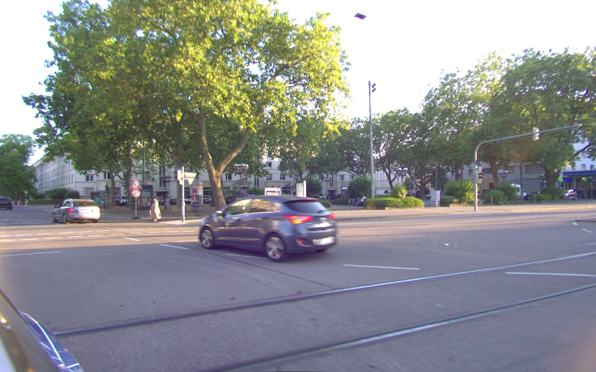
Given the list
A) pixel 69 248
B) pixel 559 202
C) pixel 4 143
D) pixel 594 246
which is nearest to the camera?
pixel 594 246

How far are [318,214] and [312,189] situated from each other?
36.2 metres

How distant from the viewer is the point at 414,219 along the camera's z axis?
21176 millimetres

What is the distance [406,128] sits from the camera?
6146 cm

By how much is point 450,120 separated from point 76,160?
191 ft

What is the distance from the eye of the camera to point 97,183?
63.2m

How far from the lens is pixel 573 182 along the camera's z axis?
59262mm

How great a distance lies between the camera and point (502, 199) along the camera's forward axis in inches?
1343

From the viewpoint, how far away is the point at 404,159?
5955 centimetres

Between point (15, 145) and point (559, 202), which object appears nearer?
point (559, 202)

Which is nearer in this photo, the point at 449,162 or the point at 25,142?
the point at 449,162

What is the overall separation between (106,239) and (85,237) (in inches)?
62.3

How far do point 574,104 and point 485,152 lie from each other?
10.3 m

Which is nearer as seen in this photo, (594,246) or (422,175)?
(594,246)

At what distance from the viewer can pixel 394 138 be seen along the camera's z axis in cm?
6195

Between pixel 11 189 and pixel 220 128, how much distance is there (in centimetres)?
6938

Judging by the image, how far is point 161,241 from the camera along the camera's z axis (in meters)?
10.7

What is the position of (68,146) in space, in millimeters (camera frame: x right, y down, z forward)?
(-25210, -4161, 34664)

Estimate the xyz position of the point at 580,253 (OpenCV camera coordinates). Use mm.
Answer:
(6892, 1594, 7440)

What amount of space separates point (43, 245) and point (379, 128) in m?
63.0

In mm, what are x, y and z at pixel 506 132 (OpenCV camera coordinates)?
(26638, -6344, 38789)

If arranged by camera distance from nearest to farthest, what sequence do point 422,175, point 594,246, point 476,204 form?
point 594,246 < point 476,204 < point 422,175

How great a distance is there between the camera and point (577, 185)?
58.7 metres
